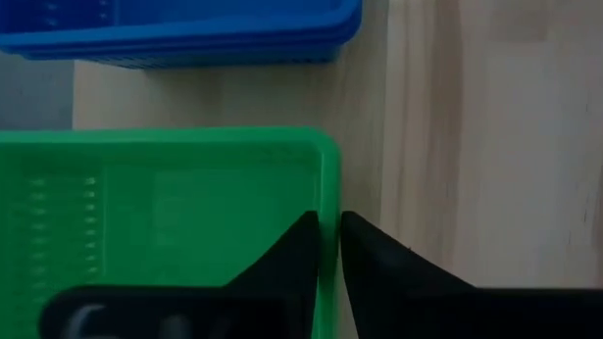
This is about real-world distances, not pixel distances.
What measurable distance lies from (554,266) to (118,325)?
341 millimetres

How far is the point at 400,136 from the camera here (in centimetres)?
29.7

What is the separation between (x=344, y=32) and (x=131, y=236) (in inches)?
5.84

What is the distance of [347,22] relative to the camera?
0.09 m

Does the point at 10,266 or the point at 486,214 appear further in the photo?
the point at 486,214

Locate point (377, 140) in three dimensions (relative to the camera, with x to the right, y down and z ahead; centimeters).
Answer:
(7.3, -2.7, 30.2)

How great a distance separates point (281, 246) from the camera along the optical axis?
77 mm

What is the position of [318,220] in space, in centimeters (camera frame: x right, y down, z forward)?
(0.5, 1.6, 9.6)

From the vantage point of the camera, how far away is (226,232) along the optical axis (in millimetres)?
164

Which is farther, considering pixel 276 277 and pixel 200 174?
pixel 200 174

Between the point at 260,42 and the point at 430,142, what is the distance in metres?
0.23

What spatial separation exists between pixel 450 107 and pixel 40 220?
0.30 m

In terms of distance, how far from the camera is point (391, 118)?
299 mm

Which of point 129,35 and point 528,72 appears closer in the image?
point 129,35

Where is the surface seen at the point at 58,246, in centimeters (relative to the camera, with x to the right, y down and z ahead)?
(-11.9, 3.8, 15.5)

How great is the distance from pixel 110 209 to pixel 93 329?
15.5 centimetres

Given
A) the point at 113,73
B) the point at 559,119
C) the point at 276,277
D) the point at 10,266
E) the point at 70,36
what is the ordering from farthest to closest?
the point at 559,119, the point at 113,73, the point at 10,266, the point at 70,36, the point at 276,277

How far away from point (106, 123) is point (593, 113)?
379mm

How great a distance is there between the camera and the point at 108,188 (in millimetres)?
167

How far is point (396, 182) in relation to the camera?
0.977 feet

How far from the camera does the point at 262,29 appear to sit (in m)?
0.10

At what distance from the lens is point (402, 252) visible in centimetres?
7.4

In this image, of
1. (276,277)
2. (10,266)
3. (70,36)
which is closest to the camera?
(276,277)
